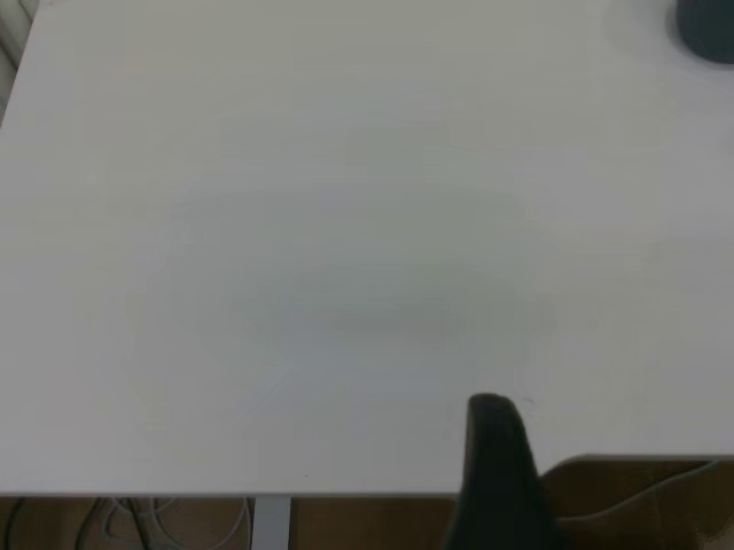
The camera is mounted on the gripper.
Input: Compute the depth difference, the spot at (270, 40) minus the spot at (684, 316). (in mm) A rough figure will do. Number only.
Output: 121
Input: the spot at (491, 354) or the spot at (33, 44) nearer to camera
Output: spot at (491, 354)
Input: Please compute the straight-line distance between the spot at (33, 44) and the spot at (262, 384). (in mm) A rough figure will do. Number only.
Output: 390
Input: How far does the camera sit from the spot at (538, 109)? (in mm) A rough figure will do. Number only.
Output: 584
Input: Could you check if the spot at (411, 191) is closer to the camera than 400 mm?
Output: no
